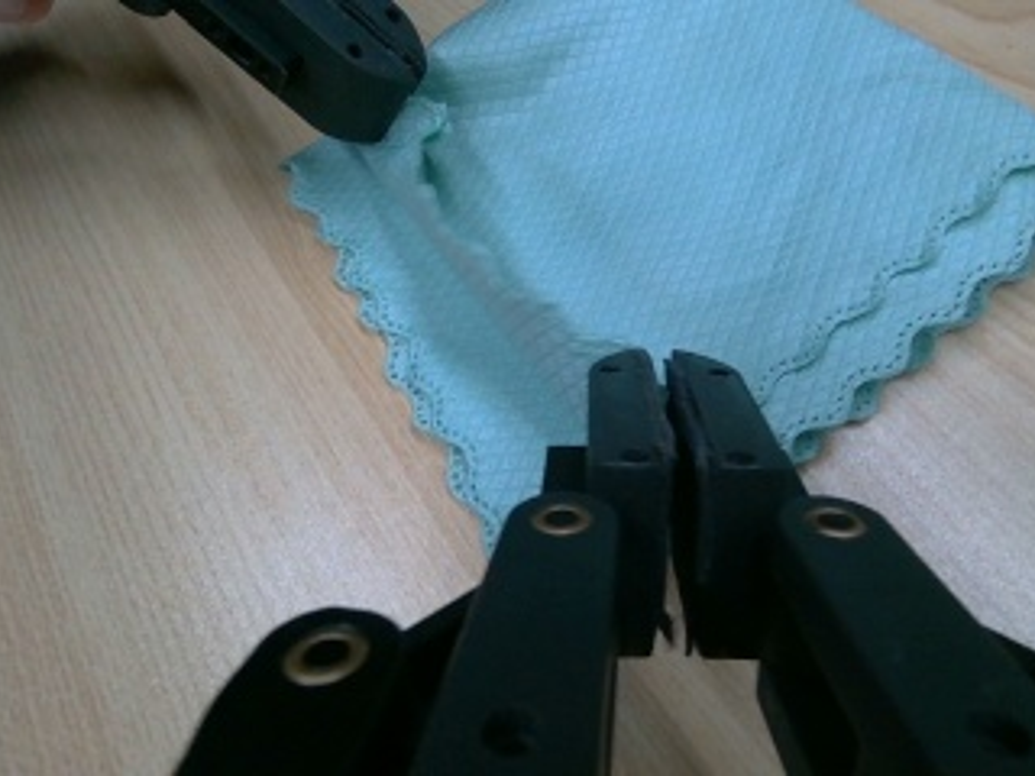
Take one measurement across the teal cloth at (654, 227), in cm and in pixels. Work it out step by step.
Physical span ≈ 12.5 cm
Opposite edges: (389, 375), (951, 62)
Span in pixels = sqrt((951 - 389)^2 + (375 - 62)^2) = 643 px
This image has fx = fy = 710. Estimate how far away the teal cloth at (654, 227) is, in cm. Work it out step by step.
Distance = focal length * physical span / span in pixels = 710 * 12.5 / 643 = 13.8 cm
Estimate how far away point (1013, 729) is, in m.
0.047
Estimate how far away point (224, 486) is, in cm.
12.9
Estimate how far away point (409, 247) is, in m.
0.143
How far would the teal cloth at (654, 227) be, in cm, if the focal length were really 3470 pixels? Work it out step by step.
Distance = focal length * physical span / span in pixels = 3470 * 12.5 / 643 = 67.5 cm
